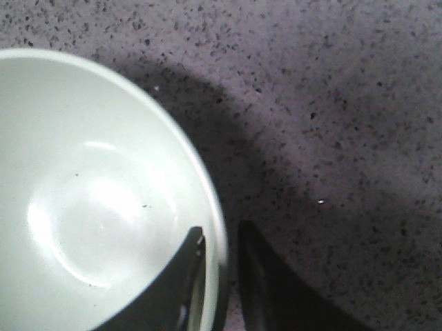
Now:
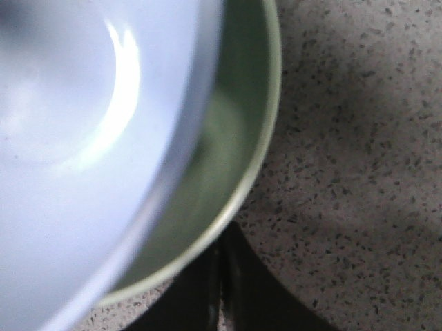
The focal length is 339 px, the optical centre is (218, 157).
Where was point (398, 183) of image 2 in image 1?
[353, 305]
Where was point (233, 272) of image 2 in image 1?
on the gripper
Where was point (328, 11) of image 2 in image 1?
[283, 145]
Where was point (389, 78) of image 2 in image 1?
[341, 207]
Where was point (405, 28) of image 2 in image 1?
[354, 162]
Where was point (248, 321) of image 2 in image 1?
on the gripper
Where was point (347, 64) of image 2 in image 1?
[302, 193]
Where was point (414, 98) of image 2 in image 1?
[365, 227]
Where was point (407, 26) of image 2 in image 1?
[355, 160]
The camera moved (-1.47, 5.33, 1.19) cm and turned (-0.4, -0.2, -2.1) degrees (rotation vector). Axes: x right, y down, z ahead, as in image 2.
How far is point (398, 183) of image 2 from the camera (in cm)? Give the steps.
Same point in image 1: (353, 305)
Lens distortion: small
Without the rotation = (353, 305) rotated by (0.4, 0.2, 2.1) degrees = (348, 307)
Parallax in y = 307 - 183 = 124 px
Pixels from centre = 307 - 157 = 150 px
Depth = (focal length * move down - pixels from centre * move ahead) / parallax = (339 * 5.33 - 150 * 1.19) / 124 = (1806.87 - 178.5) / 124 = 1628.37 / 124 = 13.1 cm
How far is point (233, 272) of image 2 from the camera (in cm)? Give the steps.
Same point in image 1: it moves with the camera, so can't triangulate
Depth by eye ~ 8.3 cm
